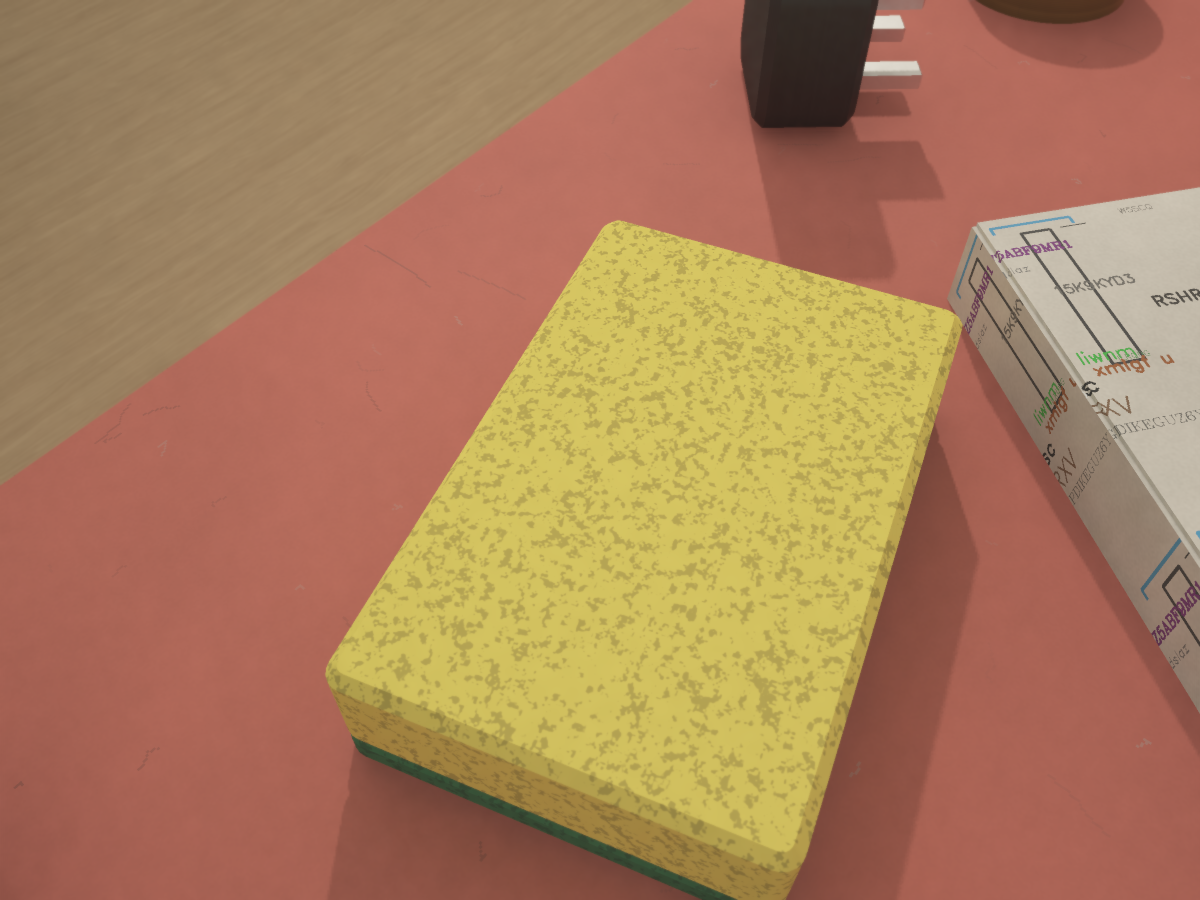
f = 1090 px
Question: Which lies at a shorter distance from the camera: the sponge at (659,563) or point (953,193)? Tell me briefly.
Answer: The sponge at (659,563) sits closer.

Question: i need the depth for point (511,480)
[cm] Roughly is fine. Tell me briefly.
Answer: The depth is 18 centimeters.

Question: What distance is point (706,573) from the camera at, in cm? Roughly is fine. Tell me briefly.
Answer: Roughly 17 centimeters.

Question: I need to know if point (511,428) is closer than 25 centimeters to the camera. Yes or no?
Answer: yes

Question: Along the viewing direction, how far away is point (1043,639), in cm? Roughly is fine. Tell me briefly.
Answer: It's 20 centimeters away.

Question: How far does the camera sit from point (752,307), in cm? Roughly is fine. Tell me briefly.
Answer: About 21 centimeters from the camera.

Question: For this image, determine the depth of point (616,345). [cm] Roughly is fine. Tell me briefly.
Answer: 20 centimeters.

